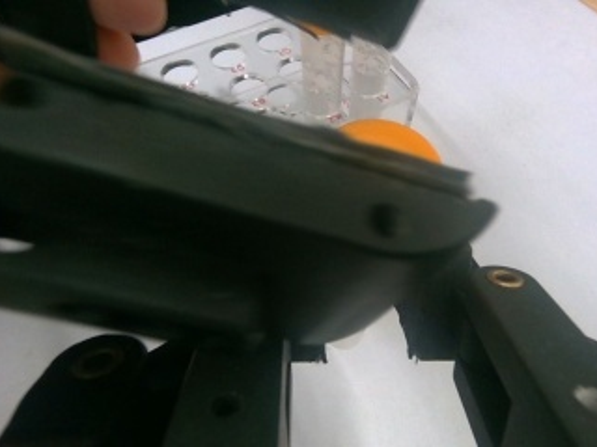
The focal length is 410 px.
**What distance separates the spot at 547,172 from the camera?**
230 mm.

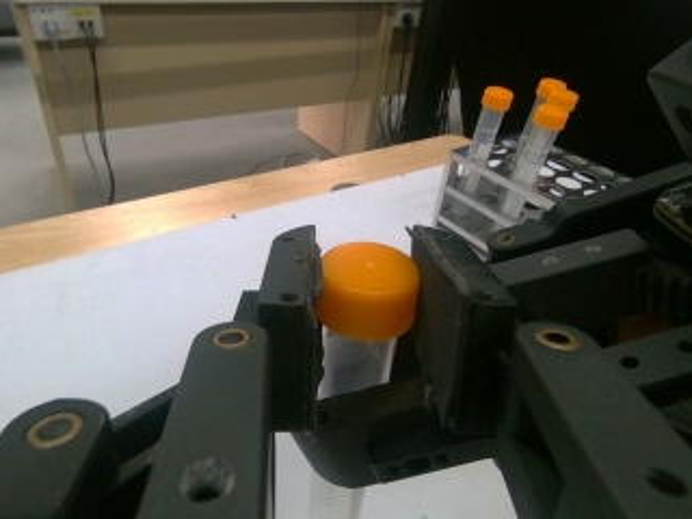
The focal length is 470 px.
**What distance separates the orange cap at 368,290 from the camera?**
95 mm.

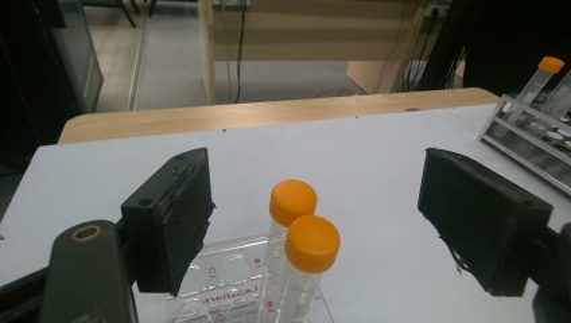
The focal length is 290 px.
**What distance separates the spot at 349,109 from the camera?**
506 mm.

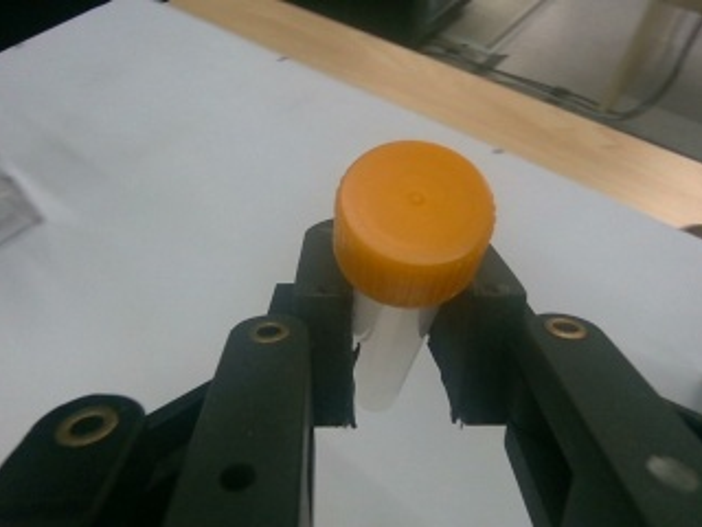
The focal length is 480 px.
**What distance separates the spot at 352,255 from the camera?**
70 mm.

